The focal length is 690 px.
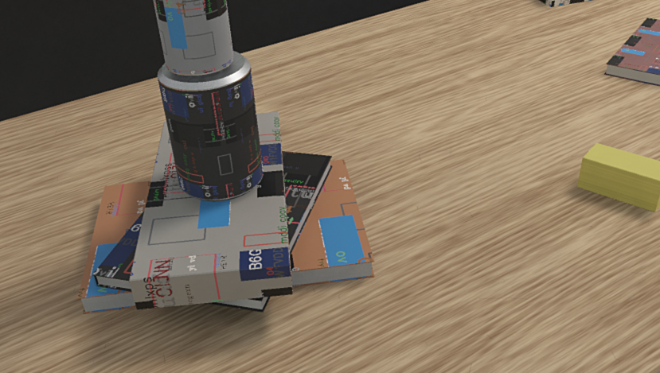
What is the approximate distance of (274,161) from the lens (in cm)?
62.9

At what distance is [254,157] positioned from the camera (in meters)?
0.576

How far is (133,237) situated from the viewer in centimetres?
59.4

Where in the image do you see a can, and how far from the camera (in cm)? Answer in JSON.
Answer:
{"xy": [213, 131], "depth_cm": 53.9}

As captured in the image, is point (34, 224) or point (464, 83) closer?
point (34, 224)

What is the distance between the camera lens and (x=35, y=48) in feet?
3.378

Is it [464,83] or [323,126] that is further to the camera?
[464,83]

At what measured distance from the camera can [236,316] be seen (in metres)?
0.551

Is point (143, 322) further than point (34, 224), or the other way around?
point (34, 224)

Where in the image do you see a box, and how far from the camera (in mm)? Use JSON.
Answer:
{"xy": [213, 235], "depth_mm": 541}

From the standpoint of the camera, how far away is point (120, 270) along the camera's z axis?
558 mm

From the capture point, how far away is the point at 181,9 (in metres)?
0.491

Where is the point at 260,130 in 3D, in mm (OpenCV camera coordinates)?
(-69, -56, 680)

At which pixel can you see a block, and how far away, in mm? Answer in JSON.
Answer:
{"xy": [623, 176], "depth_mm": 643}

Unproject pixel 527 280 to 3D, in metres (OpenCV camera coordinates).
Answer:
(0.164, 0.078, 0.571)

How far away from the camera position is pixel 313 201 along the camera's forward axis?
0.645 m

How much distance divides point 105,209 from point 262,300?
21.5cm

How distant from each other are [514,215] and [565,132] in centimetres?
17.6

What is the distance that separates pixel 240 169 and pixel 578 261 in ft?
0.977

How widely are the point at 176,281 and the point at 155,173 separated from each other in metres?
0.148
